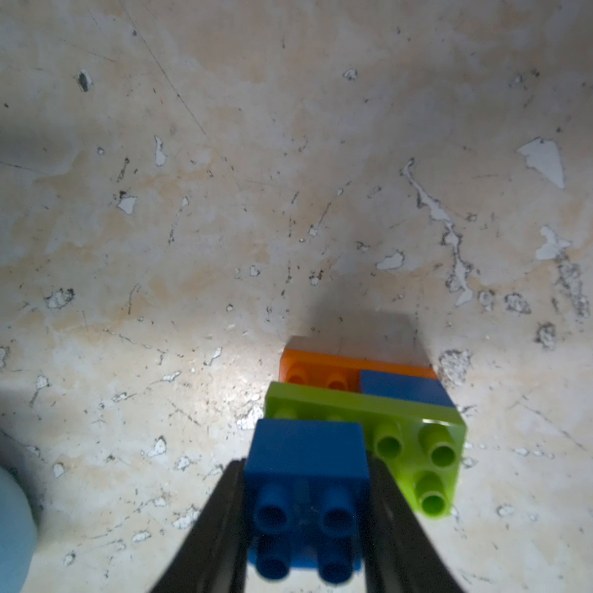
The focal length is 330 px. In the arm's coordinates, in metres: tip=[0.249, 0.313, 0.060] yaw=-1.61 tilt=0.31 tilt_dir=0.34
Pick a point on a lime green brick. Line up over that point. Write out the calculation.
Lime green brick: at (415, 433)
Spot straight below the gripper: (297, 479)
Offset right in the image ~ 0.035 m
Offset up in the image ~ 0.008 m
Image right, in the arm's axes = (cos(yaw), sin(yaw)) = (cos(-1.61), sin(-1.61)) = (-0.039, -0.999)
Image up, in the arm's axes = (-sin(yaw), cos(yaw)) = (0.999, -0.039)
Move = offset right * image right + offset up * image up = 0.035 * (-0.039, -0.999) + 0.008 * (0.999, -0.039) = (0.007, -0.035) m
Goal = tip + move = (0.249, 0.313) + (0.007, -0.035) = (0.256, 0.278) m
Length of the move = sqrt(0.007**2 + (-0.035)**2) = 0.036 m
Lined up before the move (within 0.02 m)? 0.036 >= 0.02, so no
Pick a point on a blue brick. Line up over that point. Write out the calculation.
Blue brick: at (306, 464)
Spot straight below the gripper: (297, 479)
Offset right in the image ~ 0.003 m
Offset up in the image ~ 0.011 m
Image right, in the arm's axes = (cos(yaw), sin(yaw)) = (cos(-1.61), sin(-1.61)) = (-0.039, -0.999)
Image up, in the arm's axes = (-sin(yaw), cos(yaw)) = (0.999, -0.039)
Move = offset right * image right + offset up * image up = 0.003 * (-0.039, -0.999) + 0.011 * (0.999, -0.039) = (0.011, -0.003) m
Goal = tip + move = (0.249, 0.313) + (0.011, -0.003) = (0.260, 0.310) m
Length of the move = sqrt(0.011**2 + (-0.003)**2) = 0.011 m
Lined up before the move (within 0.02 m)? 0.011 < 0.02, so yes
